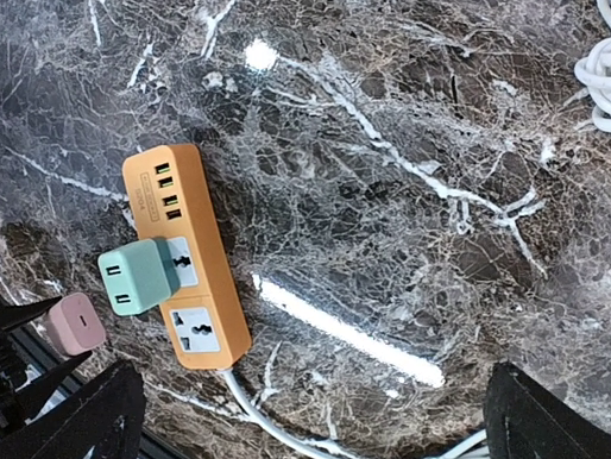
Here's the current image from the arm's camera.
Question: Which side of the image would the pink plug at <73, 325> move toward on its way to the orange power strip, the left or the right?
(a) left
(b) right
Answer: b

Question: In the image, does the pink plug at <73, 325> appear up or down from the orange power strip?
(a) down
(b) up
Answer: a

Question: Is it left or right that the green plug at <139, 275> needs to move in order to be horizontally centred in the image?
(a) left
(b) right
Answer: b

